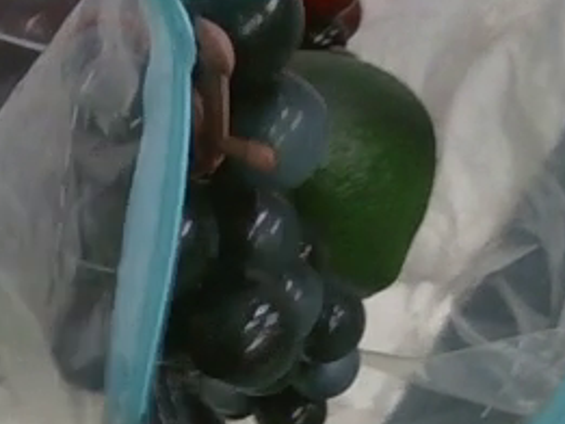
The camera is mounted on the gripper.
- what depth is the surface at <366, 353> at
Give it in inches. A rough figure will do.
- Approximately 16 in
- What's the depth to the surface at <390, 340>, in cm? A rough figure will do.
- Approximately 41 cm
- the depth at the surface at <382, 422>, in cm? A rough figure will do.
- Approximately 40 cm
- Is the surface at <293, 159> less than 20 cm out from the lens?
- Yes
